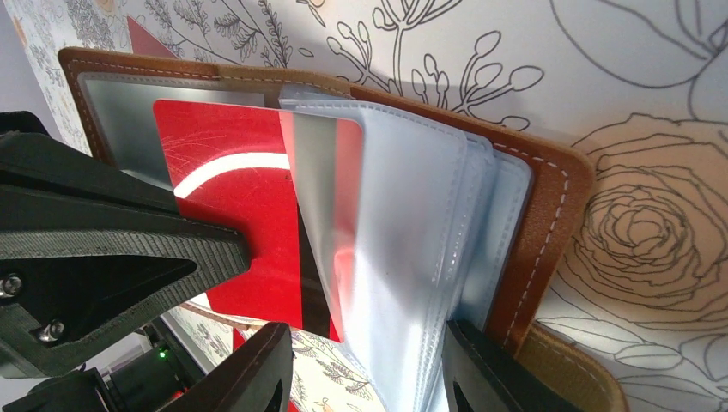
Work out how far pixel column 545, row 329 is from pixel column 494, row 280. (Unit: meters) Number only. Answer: 0.017
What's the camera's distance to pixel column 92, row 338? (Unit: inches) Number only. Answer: 4.6
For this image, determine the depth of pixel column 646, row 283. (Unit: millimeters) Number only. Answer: 65
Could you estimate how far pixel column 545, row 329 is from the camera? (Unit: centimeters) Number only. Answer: 8.2
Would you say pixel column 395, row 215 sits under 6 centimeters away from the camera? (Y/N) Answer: N
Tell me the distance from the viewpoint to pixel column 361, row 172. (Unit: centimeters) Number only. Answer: 9.3
